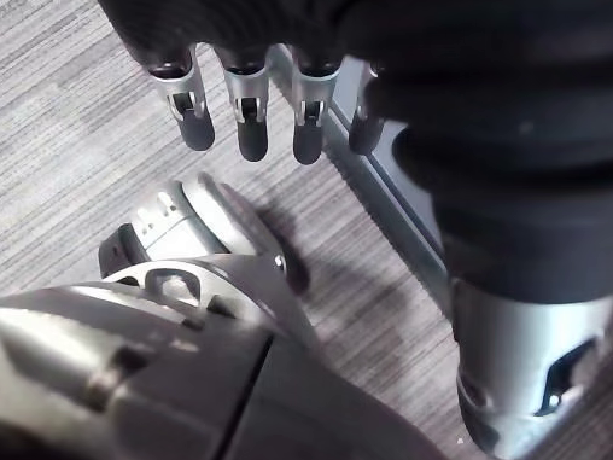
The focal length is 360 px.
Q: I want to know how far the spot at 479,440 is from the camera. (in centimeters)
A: 10.9 centimeters
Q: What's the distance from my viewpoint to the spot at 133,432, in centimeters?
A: 7.9 centimeters
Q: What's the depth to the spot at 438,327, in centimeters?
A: 55.0 centimeters
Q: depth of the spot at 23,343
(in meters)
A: 0.090 meters
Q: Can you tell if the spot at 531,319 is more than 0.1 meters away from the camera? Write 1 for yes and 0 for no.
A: 0
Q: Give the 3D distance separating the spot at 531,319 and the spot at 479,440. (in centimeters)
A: 5.5 centimeters
